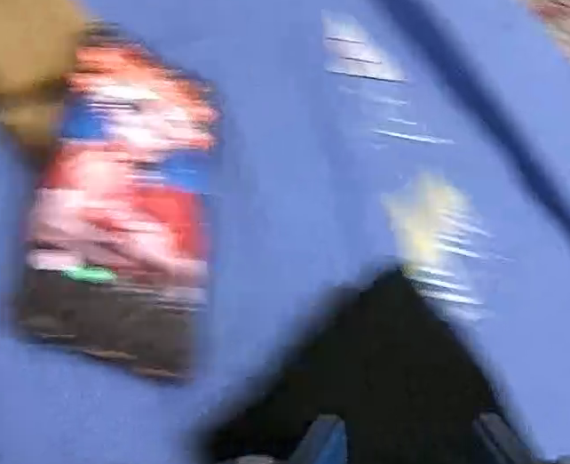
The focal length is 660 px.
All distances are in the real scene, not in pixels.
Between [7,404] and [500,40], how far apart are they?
0.61 metres

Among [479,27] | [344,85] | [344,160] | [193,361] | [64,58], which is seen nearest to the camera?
[193,361]

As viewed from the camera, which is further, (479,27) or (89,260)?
(479,27)

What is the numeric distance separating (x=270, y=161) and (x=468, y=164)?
0.25 meters

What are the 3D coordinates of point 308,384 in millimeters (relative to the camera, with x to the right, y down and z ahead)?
(9, 65, 278)

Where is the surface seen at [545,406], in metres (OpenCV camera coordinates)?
(0.179, 0.122, 0.422)

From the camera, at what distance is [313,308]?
1.024 ft

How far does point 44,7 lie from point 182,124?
0.299 feet

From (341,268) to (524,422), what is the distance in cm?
16.7

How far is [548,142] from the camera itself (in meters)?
0.63

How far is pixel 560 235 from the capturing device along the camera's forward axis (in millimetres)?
615

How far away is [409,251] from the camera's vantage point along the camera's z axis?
1.309ft

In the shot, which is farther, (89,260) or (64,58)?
(64,58)

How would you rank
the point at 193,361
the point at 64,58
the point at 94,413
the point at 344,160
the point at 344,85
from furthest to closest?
the point at 344,85
the point at 344,160
the point at 64,58
the point at 193,361
the point at 94,413

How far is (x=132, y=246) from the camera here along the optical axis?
256 millimetres

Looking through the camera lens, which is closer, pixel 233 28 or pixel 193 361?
pixel 193 361

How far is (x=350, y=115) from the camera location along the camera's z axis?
17.25 inches

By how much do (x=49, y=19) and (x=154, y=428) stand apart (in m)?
0.19

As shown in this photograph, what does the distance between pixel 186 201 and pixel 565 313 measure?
37.5cm

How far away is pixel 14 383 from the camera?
204 millimetres

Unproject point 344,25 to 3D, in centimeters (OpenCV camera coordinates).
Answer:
(4.5, -17.3, 53.5)

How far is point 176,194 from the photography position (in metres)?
0.28

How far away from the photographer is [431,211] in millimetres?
450
